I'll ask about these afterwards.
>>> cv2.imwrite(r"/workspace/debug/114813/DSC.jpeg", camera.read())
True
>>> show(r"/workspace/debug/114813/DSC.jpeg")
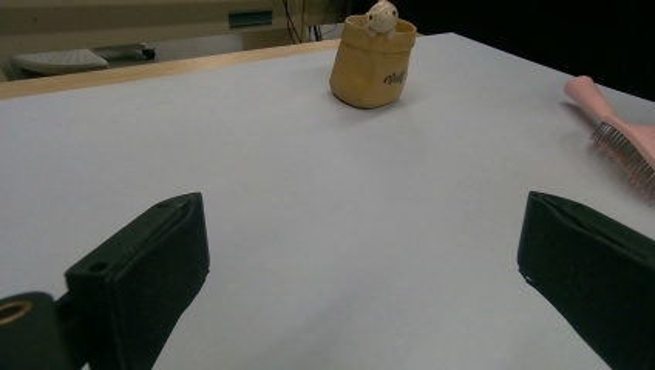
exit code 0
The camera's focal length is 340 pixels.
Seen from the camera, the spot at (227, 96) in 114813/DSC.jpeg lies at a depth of 348 mm.
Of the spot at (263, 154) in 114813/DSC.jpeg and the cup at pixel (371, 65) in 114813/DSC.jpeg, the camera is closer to the spot at (263, 154) in 114813/DSC.jpeg.
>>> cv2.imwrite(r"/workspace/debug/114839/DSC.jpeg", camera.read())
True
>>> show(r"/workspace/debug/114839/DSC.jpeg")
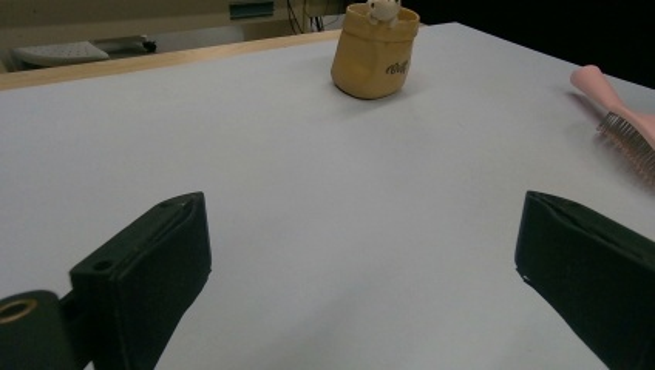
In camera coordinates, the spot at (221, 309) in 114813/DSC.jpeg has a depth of 167 mm.
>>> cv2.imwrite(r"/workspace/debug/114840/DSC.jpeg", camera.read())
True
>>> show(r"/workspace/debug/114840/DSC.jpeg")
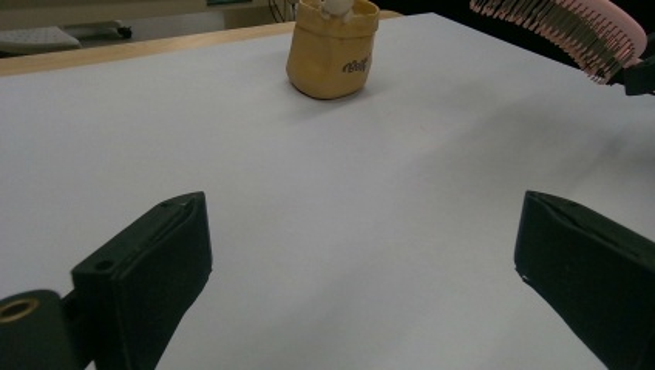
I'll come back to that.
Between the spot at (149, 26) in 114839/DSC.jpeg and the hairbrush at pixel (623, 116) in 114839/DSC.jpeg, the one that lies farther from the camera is the spot at (149, 26) in 114839/DSC.jpeg.
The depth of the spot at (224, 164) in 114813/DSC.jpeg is 259 mm.
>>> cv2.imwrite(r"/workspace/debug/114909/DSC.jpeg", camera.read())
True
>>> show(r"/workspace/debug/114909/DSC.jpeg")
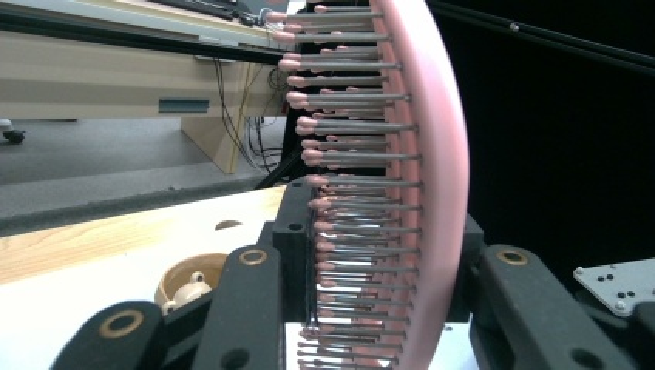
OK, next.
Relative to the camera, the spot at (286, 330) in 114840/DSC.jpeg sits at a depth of 158 mm.
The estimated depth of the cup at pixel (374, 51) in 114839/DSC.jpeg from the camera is 318 mm.
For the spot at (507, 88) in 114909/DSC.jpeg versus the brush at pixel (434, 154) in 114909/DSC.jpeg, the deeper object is the spot at (507, 88) in 114909/DSC.jpeg.
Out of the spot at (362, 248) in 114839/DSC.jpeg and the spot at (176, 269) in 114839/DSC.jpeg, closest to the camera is the spot at (176, 269) in 114839/DSC.jpeg.
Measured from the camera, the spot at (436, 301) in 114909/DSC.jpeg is 76 mm away.
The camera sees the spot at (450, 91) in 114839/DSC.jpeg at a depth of 393 mm.
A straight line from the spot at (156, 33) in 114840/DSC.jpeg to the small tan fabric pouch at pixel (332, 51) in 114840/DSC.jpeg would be 1999 mm long.
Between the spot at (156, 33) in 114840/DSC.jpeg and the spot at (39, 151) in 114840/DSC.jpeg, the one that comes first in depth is the spot at (39, 151) in 114840/DSC.jpeg.
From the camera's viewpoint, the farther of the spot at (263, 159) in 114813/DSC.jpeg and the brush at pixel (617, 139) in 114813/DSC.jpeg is the brush at pixel (617, 139) in 114813/DSC.jpeg.
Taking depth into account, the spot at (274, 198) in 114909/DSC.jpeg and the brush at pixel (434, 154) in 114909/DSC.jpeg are 548 mm apart.
